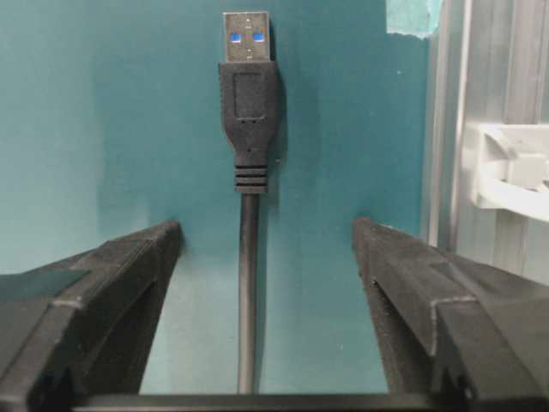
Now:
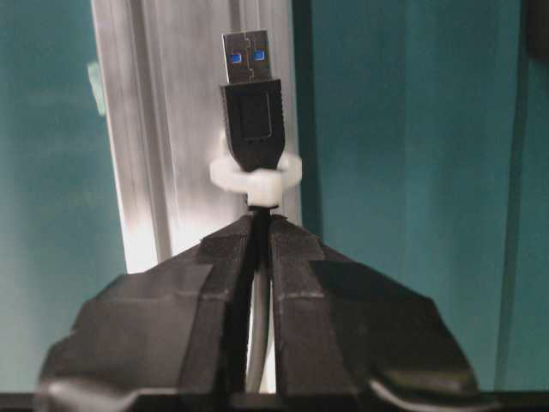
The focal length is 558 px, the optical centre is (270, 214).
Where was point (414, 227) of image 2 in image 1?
out of view
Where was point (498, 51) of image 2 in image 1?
out of view
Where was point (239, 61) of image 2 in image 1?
moved
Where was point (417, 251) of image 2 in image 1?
out of view
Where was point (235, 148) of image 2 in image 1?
moved
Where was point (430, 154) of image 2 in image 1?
out of view
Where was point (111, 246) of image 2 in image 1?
out of view
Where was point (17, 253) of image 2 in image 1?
out of view
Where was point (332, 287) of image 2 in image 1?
on the gripper
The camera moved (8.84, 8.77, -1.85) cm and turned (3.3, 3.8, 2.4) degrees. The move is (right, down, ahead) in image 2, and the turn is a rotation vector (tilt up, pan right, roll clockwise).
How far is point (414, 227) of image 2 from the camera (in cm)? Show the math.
In image 1: out of view, so can't triangulate
Depth ≈ 21.7 cm
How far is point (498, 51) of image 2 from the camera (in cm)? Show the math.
In image 1: out of view, so can't triangulate
Depth ≈ 20.2 cm
